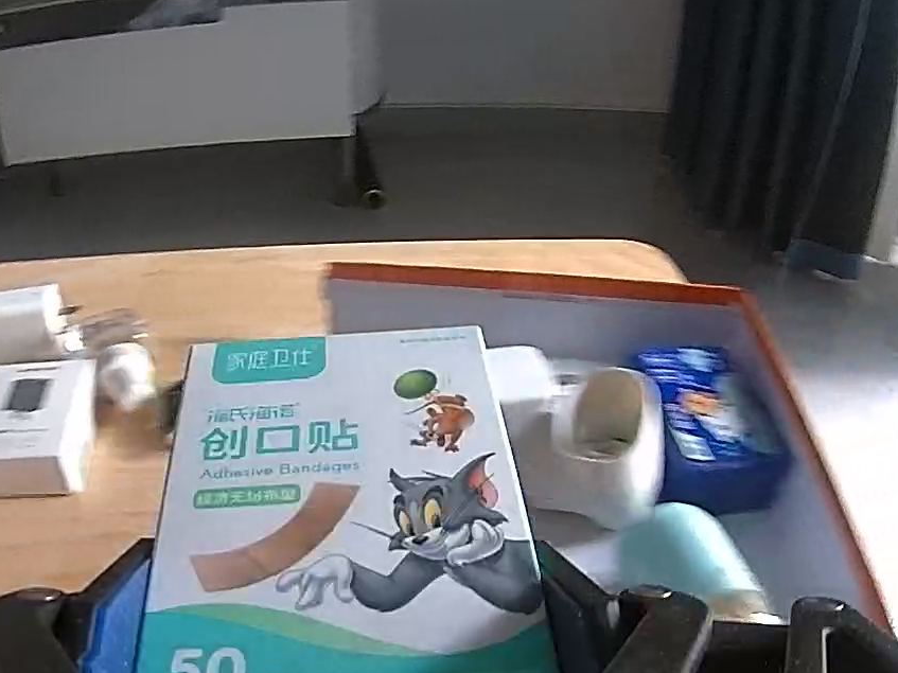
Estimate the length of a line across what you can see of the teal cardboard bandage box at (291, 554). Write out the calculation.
True size ≈ 5.7 cm
Opposite edges: (154, 557), (534, 549)
Size in pixels = √((534 − 154)² + (557 − 549)²) = 380 px
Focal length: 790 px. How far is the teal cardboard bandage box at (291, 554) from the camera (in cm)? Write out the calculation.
Distance = focal length × true size / size in pixels = 790 × 5.7 / 380 = 11.8 cm
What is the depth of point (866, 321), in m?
1.063
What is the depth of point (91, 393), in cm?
36.6
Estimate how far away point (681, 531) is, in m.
0.247
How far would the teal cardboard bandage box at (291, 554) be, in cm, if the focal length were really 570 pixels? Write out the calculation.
Distance = focal length × true size / size in pixels = 570 × 5.7 / 380 = 8.6 cm
